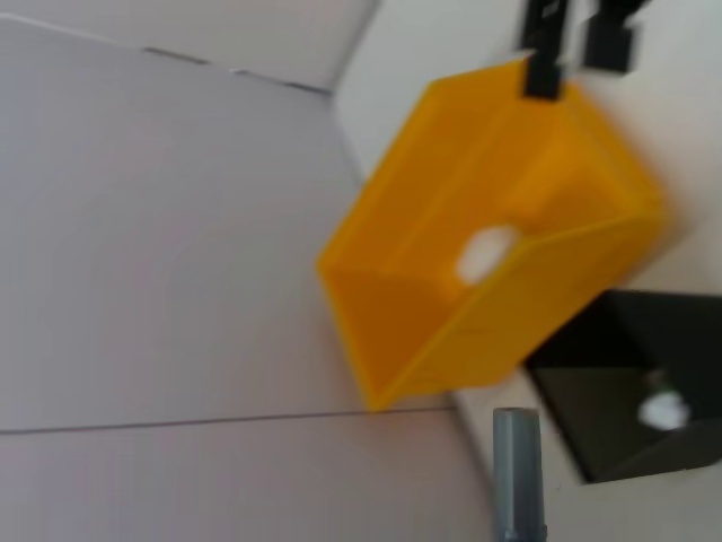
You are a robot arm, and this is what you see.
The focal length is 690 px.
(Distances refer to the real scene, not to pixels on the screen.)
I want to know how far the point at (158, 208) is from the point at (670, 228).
15.1 inches.
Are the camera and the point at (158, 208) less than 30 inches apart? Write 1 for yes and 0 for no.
1
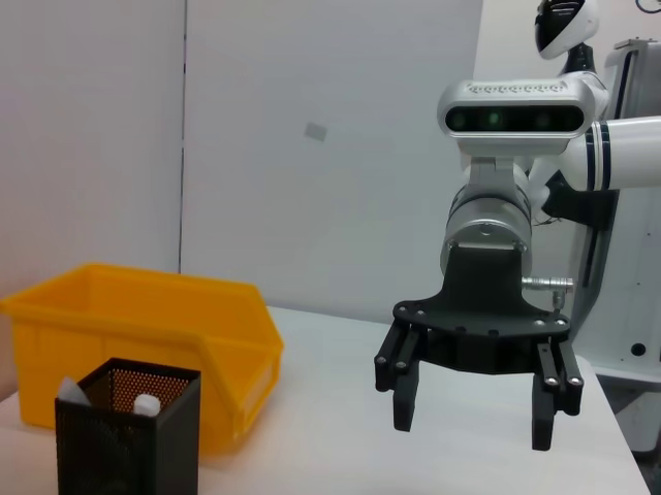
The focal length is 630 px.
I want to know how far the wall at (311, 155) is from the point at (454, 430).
17.1 inches.
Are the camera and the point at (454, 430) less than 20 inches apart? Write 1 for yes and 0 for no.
0
